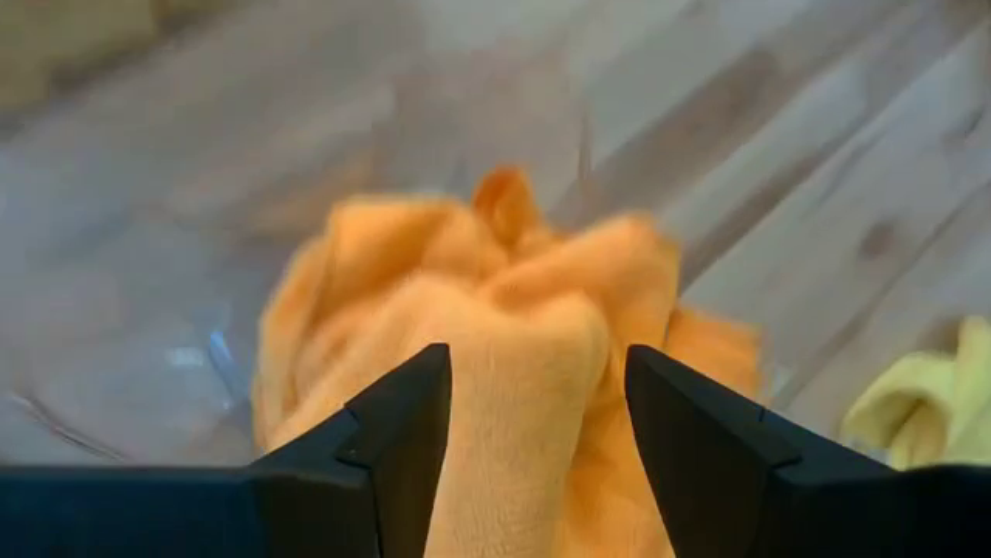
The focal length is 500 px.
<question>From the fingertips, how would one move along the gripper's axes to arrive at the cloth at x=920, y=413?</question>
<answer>24.3 centimeters right, 12.0 centimeters down, 15.9 centimeters forward</answer>
